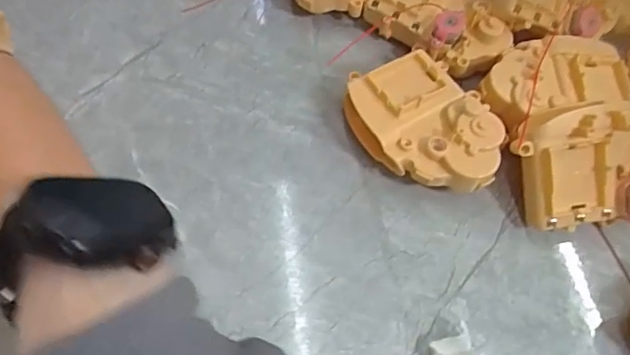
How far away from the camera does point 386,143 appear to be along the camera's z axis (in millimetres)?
315

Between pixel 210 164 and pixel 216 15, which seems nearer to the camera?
pixel 210 164

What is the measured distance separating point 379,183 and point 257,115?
0.301ft

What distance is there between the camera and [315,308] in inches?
11.67

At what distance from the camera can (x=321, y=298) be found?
0.980 ft

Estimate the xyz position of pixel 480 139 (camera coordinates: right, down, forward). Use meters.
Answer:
(0.096, -0.022, 0.310)

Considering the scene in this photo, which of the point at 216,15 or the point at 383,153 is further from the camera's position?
the point at 216,15

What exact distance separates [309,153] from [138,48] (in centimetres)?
14.2

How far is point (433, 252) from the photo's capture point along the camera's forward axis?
1.039 feet

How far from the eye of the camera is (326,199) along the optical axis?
32.8cm

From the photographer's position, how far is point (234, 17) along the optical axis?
15.48 inches

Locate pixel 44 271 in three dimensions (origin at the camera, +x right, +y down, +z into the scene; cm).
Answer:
(-8.7, 3.0, 17.4)

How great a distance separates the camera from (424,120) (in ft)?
1.069

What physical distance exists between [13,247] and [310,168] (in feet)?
0.624

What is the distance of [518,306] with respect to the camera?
0.994 feet

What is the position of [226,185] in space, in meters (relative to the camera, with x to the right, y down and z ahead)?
(-0.053, 0.005, 0.327)

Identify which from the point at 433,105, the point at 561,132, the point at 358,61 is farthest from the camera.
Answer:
the point at 358,61

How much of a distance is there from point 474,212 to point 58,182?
237 millimetres

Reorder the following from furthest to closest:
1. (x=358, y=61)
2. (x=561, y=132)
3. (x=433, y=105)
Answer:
(x=358, y=61), (x=433, y=105), (x=561, y=132)

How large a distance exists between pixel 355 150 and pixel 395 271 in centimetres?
8.3

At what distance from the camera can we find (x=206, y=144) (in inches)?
13.28

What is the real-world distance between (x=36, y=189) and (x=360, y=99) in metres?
0.194

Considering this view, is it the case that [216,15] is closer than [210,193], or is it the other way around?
[210,193]
